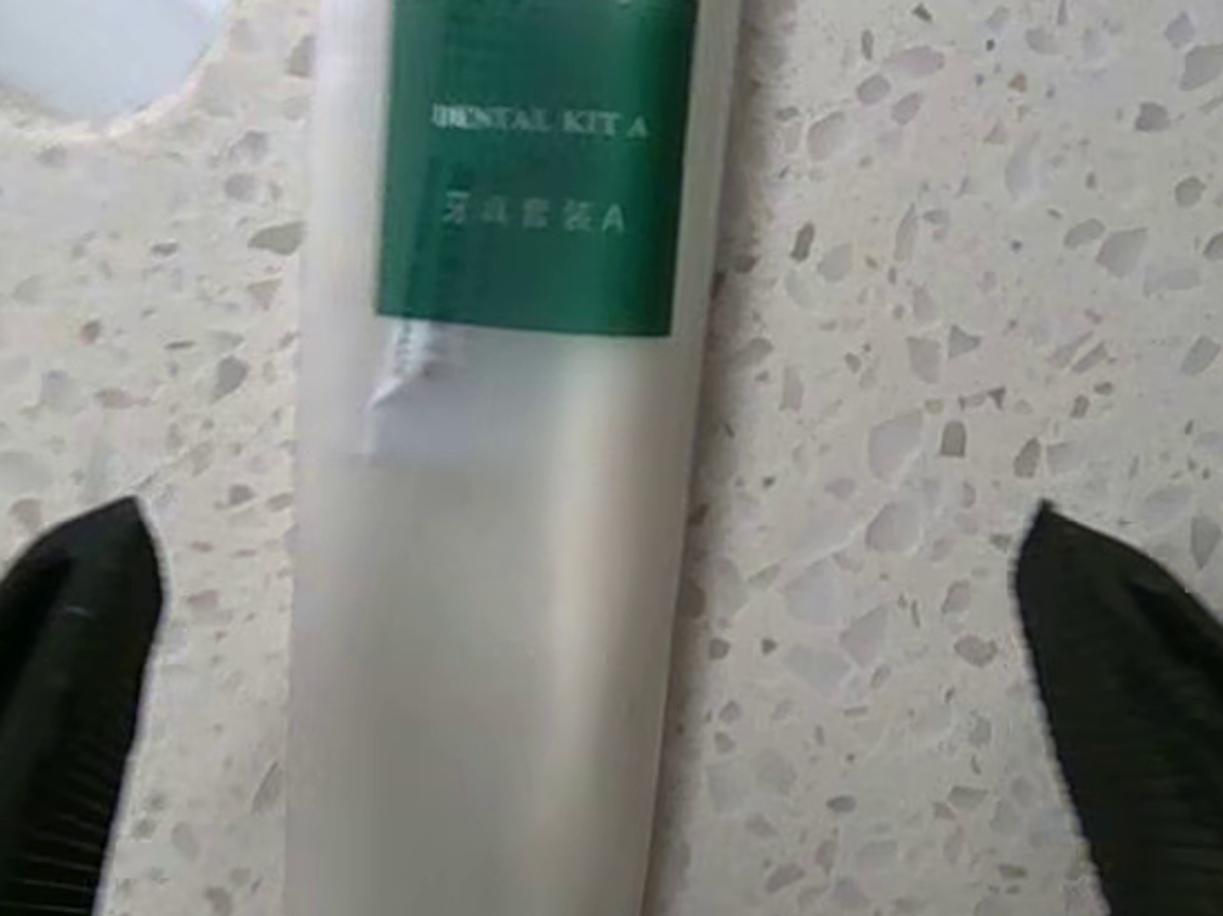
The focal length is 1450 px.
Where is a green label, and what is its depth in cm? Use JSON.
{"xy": [535, 128], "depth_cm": 12.2}
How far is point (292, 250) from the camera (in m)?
0.139
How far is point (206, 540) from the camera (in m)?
0.147
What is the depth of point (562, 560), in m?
0.132
